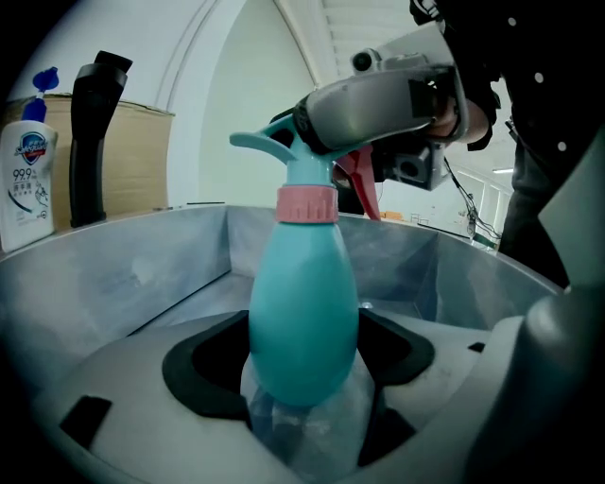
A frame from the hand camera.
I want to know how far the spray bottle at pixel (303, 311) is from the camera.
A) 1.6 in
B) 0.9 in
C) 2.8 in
C
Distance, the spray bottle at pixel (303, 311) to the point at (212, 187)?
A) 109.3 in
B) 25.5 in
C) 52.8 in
B
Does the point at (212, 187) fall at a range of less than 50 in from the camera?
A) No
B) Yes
B
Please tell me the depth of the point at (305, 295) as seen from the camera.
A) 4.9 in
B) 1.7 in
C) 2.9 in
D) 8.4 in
C
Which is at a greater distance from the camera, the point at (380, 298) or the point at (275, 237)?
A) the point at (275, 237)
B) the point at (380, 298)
B
